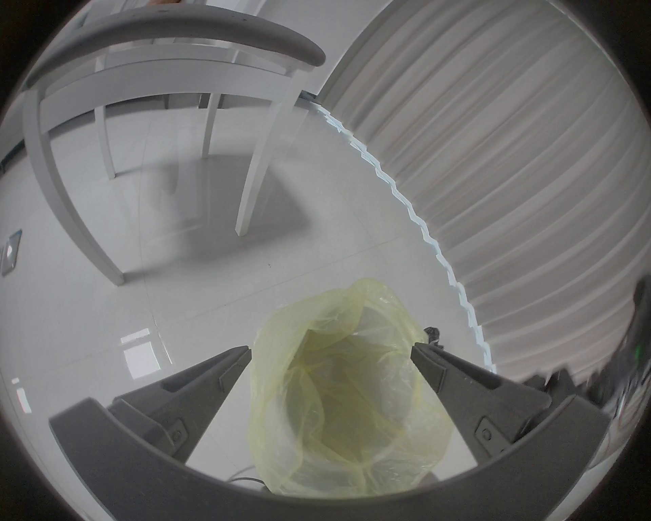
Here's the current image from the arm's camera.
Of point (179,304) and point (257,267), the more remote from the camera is point (257,267).
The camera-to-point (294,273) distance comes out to fifty centimetres.
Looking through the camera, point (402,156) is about one hundred sixteen centimetres away.
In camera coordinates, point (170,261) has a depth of thirty-three centimetres.
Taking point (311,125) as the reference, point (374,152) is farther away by eighteen centimetres.
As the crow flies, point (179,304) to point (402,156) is one hundred fifty-three centimetres.
